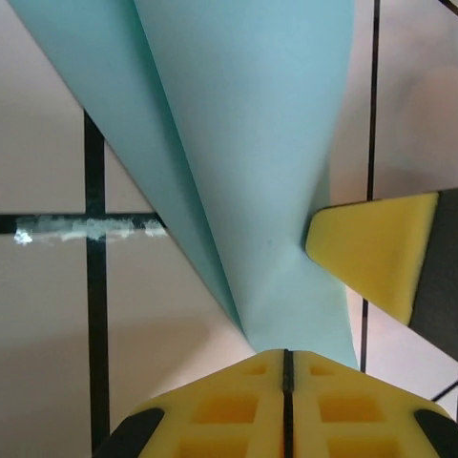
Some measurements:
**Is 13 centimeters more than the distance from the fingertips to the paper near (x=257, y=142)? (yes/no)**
yes

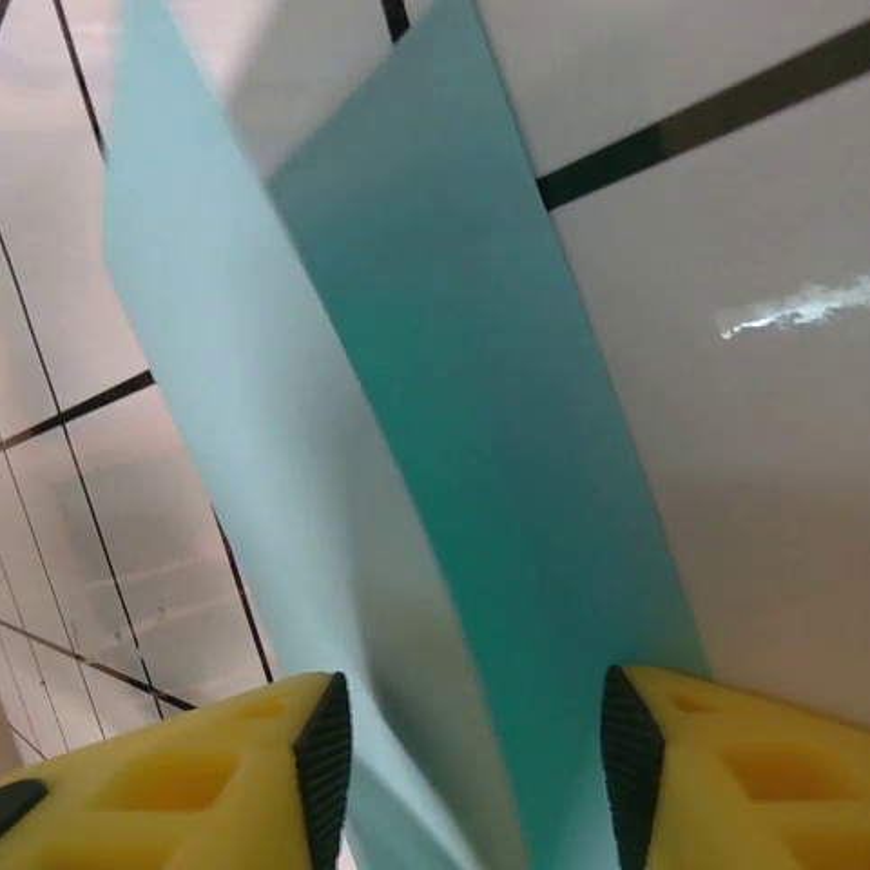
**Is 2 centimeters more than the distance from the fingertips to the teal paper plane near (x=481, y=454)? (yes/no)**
no

